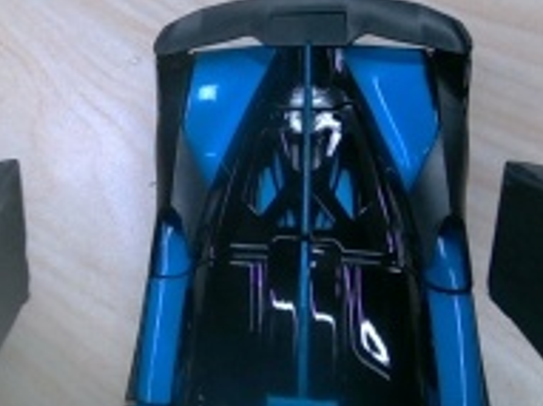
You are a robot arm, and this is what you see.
How far is the blue-and-black toy car at (305, 285) from where the picture was taken?
=> around 9.8 centimeters
Can you tell how far point (254, 109) is from the camera?
=> around 10.9 centimeters
Where along the depth axis is point (288, 58), counting from the camera?
=> around 12.6 centimeters
Range to point (496, 188)?
=> around 15.4 centimeters
